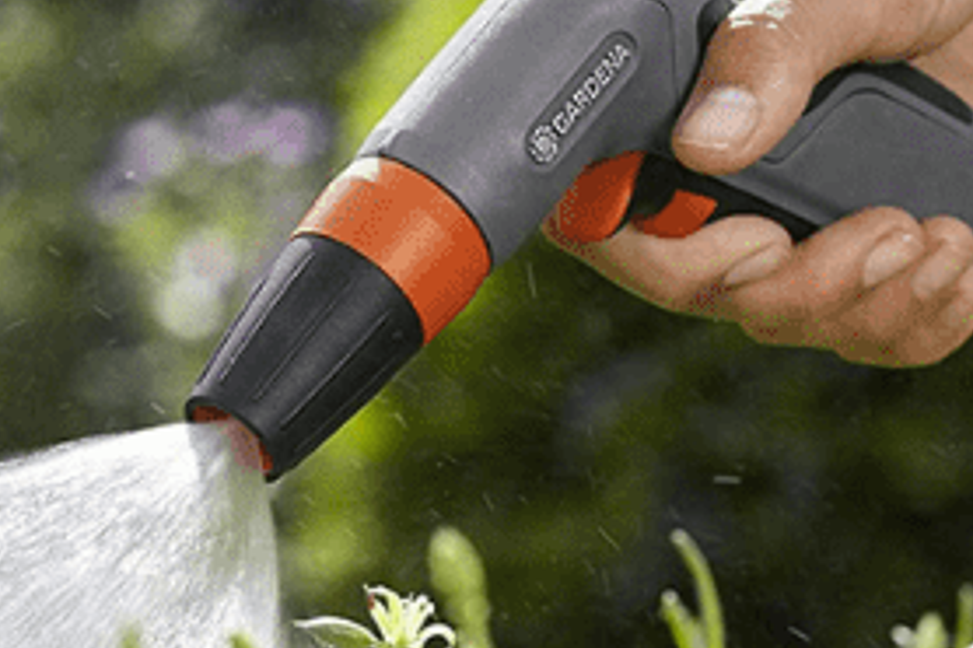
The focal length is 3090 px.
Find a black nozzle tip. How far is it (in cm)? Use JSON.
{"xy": [306, 352], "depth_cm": 64.3}
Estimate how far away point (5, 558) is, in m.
0.78
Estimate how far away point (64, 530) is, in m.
0.75
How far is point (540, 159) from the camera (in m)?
0.69
